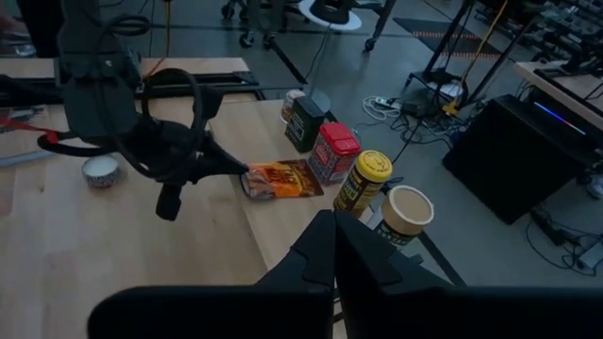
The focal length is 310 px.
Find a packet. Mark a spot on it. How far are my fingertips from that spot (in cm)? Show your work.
Where the fingertips would meet: at (334, 222), depth ≈ 10.9 cm
Packet: at (281, 179), depth ≈ 48.0 cm
Ahead = object depth - fingertip depth = 48.0 - 10.9 = 37.1 cm
Right of the fingertips ≈ -4.7 cm
Down from the fingertips ≈ -0.5 cm
Straight-line distance = sqrt(ahead^2 + right^2 + down^2) = sqrt(37.1^2 + (-4.7)^2 + (-0.5)^2) = 37.4 cm
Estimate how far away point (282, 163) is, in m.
0.510
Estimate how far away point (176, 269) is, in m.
0.496
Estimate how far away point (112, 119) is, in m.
0.293
